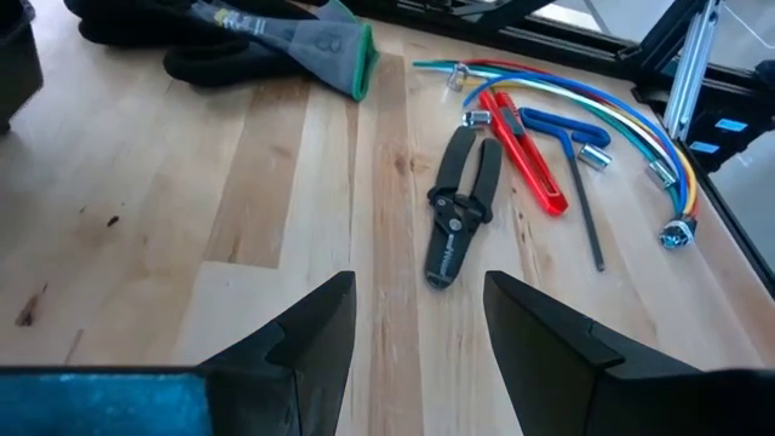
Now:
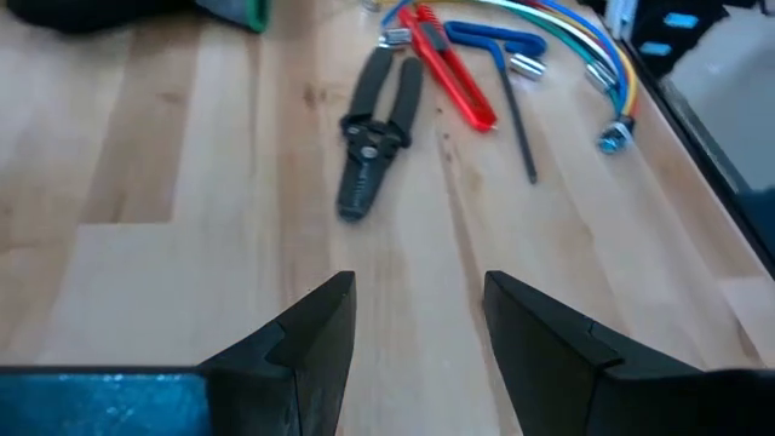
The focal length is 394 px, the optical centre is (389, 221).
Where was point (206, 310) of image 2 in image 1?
hidden
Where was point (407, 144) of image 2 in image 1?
[487, 220]
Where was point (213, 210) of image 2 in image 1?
[315, 262]
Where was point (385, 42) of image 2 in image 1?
[466, 122]
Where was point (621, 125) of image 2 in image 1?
[683, 224]
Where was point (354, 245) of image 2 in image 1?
[439, 311]
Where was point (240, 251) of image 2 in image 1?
hidden
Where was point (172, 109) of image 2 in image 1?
[282, 162]
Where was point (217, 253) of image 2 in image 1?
hidden
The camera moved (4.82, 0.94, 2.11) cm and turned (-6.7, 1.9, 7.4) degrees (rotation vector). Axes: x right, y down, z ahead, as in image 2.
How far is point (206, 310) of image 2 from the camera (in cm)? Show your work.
Same point in image 1: hidden, so can't triangulate
Estimated depth ~ 19.5 cm
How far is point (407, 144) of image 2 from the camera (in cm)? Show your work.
Same point in image 1: (487, 220)
Lens distortion: small
With the camera's turn undone = (487, 220) rotated by (6.7, -1.9, -7.4) degrees = (470, 162)
Shift in x = 470 - 407 = 63 px
Pixels from centre = 470 - 389 = 81 px
Depth = (focal length * move right - pixels from centre * move ahead) / shift = (394 * 4.82 - 81 * 2.11) / 63 = (1899.08 - 170.91) / 63 = 1728.17 / 63 = 27.4 cm
